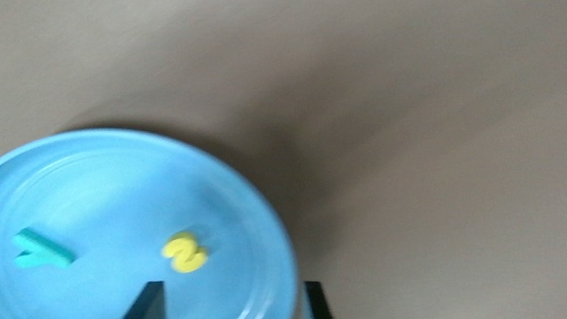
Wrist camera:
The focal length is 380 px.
Q1. Tell me whether the blue plate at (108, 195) is left or right of the end effector.
A1. left

Q2. How far does the TCP still need to travel forward to reach the level of the blue plate?
A2. about 5.3 cm

Q3. Figure out if the end effector must move up or down in its own image frame to point at the blue plate.
A3. up

